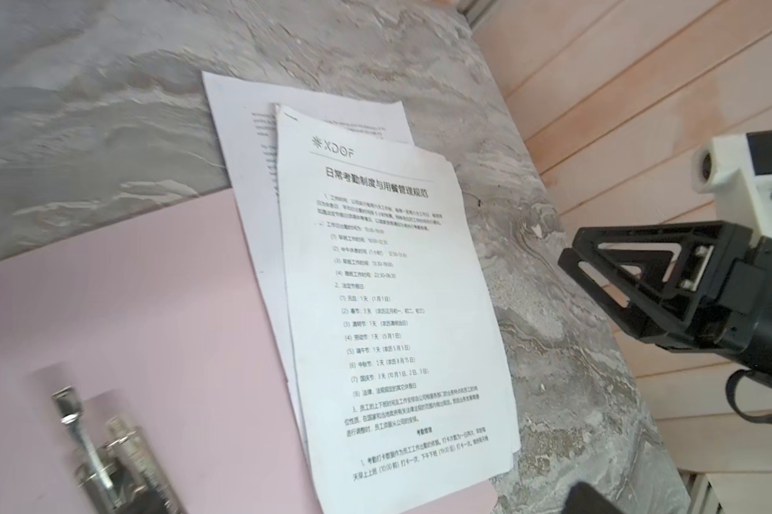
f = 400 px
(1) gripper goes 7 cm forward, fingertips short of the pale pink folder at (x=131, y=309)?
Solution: Yes.
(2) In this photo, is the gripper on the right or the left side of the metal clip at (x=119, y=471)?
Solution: Right.
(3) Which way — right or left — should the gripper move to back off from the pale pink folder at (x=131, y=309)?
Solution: Right.
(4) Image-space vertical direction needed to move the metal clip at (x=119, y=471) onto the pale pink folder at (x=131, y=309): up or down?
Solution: Up.
